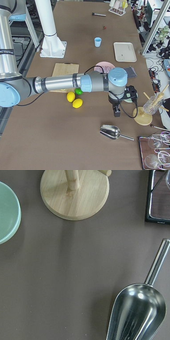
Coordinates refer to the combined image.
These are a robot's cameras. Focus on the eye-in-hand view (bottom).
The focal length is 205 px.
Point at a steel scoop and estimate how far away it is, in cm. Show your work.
Pixel: (137, 322)
Edges: (122, 289), (165, 302)
Span in pixels = √((165 − 122)² + (302 − 289)²) = 45 px
True span ≈ 8.3 cm
Distance = focal length × true span / span in pixels = 205 × 8.3 / 45 = 37.8 cm
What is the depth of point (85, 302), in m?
0.42
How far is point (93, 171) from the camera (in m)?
0.45
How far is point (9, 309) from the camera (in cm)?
42.0
